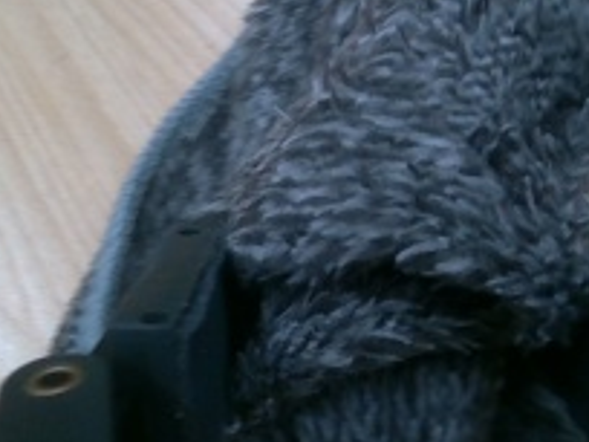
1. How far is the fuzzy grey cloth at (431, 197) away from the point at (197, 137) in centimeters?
approx. 6.9 cm
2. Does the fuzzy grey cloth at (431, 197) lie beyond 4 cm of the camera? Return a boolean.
true
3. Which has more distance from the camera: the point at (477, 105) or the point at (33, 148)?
the point at (33, 148)
